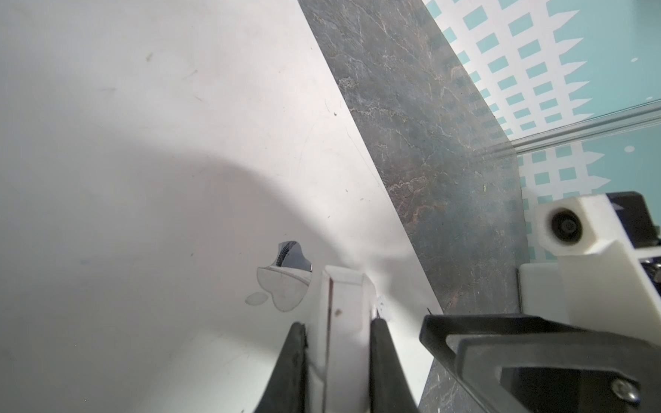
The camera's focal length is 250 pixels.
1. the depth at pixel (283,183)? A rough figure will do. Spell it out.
Fourteen centimetres
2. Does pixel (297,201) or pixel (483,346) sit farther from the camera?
Pixel (297,201)
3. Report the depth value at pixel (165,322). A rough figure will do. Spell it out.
Ten centimetres
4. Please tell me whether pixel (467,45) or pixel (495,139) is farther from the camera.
Pixel (495,139)
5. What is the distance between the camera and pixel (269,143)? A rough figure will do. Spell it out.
Fourteen centimetres
